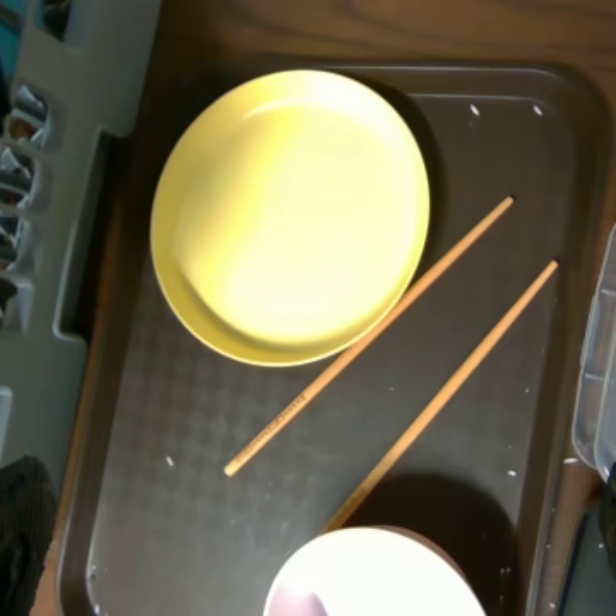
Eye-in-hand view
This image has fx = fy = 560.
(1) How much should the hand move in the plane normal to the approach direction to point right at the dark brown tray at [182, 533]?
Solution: Left by 92 mm, then down by 216 mm
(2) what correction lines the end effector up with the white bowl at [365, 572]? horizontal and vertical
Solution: Right by 24 mm, then down by 193 mm
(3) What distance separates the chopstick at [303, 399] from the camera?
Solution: 343 mm
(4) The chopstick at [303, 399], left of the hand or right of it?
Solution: Left
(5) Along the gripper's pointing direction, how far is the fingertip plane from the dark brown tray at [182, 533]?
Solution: 197 mm
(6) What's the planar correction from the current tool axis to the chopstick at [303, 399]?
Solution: Left by 12 mm, then down by 124 mm
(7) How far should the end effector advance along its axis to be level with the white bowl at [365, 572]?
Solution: 148 mm
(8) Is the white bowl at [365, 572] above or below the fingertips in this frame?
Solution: Below
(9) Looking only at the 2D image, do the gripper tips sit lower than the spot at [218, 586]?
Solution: No
